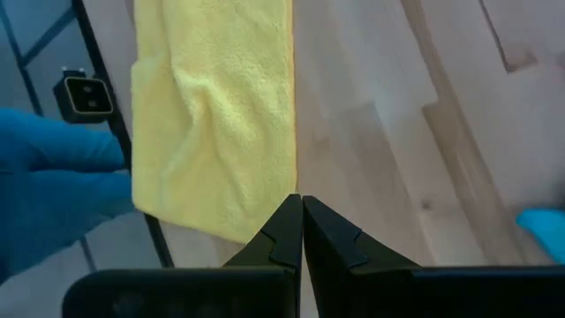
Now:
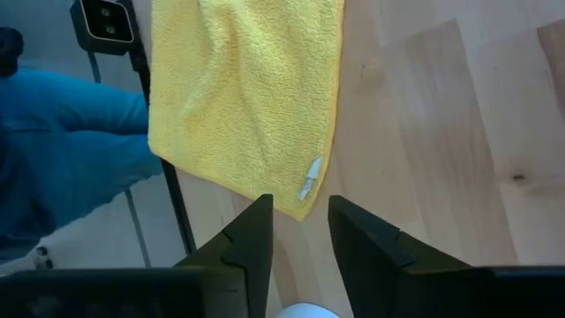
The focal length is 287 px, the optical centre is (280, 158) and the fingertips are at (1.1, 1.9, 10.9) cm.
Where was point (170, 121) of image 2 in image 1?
[153, 179]
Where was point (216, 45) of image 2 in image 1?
[195, 119]
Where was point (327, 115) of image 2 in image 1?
[290, 169]
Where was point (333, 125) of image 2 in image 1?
[295, 177]
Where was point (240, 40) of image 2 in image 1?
[214, 113]
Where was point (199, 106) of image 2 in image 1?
[180, 166]
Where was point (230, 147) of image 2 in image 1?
[211, 199]
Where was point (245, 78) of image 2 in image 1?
[220, 143]
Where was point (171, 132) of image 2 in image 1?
[155, 188]
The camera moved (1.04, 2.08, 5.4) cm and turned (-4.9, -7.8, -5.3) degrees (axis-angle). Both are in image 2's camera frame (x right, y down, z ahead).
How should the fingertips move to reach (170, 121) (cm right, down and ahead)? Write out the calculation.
In image 1: (153, 179)
Lens distortion: small
With the camera's turn undone = (153, 179) rotated by (4.9, 7.8, 5.3) degrees = (197, 145)
Parallax in x = 197 - 170 = 27 px
Pixels from centre = 197 - 280 = -83 px
Depth = (focal length * move right - pixels from centre * move ahead) / parallax = (287 * 1.04 - (-83) * 5.4) / 27 = (298.48 - (-448.2)) / 27 = 746.68 / 27 = 27.7 cm
Right of the camera = (x - centre x) * depth / focal length = (170 - 280) * 27.7 / 287 = -10.6 cm
Down from the camera = (y - centre y) * depth / focal length = (121 - 158) * 27.7 / 287 = -3.6 cm
Offset = (right, down, depth) - fingertips = (-10.6, -3.6, 27.7) - (1.1, 1.9, 10.9) = (-11.7, -5.5, 16.8) cm
Between the fingers? no
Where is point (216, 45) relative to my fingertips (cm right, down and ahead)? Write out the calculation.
In image 1: (195, 119)
Lens distortion: small
With the camera's turn undone = (195, 119) rotated by (4.9, 7.8, 5.3) degrees = (240, 89)
Parallax in y = 89 - 45 = 44 px
Pixels from centre = 89 - 158 = -69 px
Depth = (focal length * move down - pixels from centre * move ahead) / parallax = (287 * 2.08 - (-69) * 5.4) / 44 = (596.96 - (-372.6)) / 44 = 969.56 / 44 = 22.0 cm
Right of the camera = (x - centre x) * depth / focal length = (216 - 280) * 22.0 / 287 = -4.9 cm
Down from the camera = (y - centre y) * depth / focal length = (45 - 158) * 22.0 / 287 = -8.7 cm
Offset = (right, down, depth) - fingertips = (-4.9, -8.7, 22.0) - (1.1, 1.9, 10.9) = (-6.0, -10.6, 11.1) cm
Between the fingers? no
